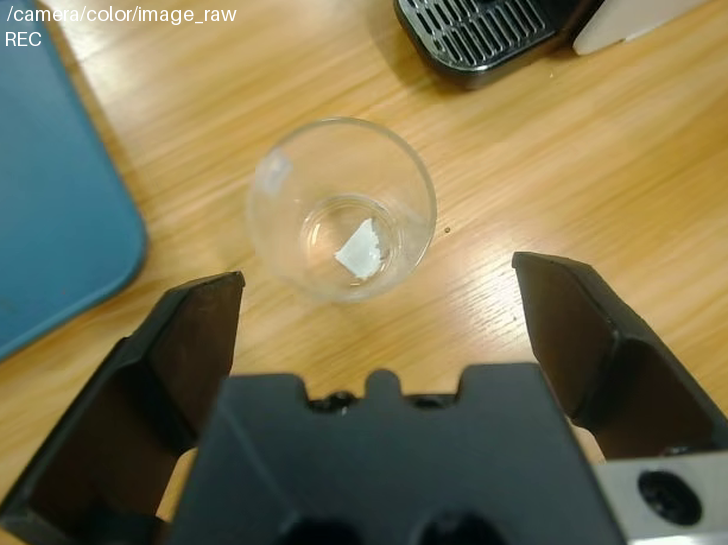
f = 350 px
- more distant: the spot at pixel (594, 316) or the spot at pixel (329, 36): spot at pixel (329, 36)
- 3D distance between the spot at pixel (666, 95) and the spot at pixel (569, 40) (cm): 8
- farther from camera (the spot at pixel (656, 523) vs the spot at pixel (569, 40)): spot at pixel (569, 40)
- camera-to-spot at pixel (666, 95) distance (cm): 23
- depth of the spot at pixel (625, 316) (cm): 7
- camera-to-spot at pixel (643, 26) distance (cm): 23
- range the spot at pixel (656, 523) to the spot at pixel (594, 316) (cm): 4
